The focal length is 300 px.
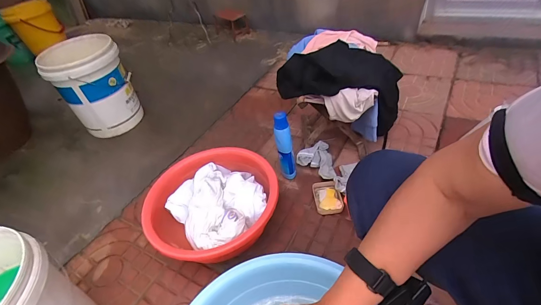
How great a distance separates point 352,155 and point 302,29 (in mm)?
1161

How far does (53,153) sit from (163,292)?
907mm

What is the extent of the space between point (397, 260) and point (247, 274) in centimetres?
36.2

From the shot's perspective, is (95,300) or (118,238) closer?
(95,300)

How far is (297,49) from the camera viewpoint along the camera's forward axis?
3.365 feet

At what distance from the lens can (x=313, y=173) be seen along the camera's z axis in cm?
102.0

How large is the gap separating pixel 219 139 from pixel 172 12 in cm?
133.6

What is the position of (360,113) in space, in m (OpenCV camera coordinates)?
(0.275, -0.118, 0.898)

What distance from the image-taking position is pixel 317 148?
1.029m

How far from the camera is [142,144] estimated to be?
1247 mm

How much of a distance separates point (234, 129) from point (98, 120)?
0.579 metres

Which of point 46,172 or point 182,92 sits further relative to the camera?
point 182,92

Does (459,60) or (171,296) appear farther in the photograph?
(459,60)

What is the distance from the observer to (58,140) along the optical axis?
1.343 metres

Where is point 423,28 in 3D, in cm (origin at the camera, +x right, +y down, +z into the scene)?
(82.0, -66.4, 157.8)

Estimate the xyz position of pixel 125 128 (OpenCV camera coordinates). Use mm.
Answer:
(-655, -107, 1335)

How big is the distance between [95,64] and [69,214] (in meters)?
0.556

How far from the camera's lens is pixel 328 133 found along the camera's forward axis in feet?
3.659

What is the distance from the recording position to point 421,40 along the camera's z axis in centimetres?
155.1

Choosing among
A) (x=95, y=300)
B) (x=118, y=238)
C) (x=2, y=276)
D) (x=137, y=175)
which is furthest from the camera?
(x=137, y=175)

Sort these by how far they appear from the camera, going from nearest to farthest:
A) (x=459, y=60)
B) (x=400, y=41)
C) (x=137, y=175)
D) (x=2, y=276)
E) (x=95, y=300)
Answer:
(x=2, y=276), (x=95, y=300), (x=137, y=175), (x=459, y=60), (x=400, y=41)

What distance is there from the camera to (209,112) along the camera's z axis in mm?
1674

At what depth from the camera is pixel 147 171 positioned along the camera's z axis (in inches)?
47.61
